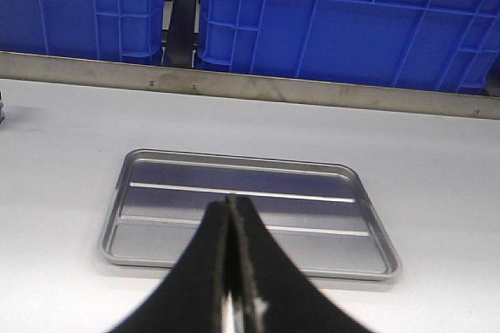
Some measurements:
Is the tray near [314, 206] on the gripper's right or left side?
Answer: right
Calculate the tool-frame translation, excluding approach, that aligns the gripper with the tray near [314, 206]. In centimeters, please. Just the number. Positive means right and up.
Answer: [8.1, -15.0]
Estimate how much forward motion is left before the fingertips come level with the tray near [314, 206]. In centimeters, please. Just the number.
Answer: 24.7
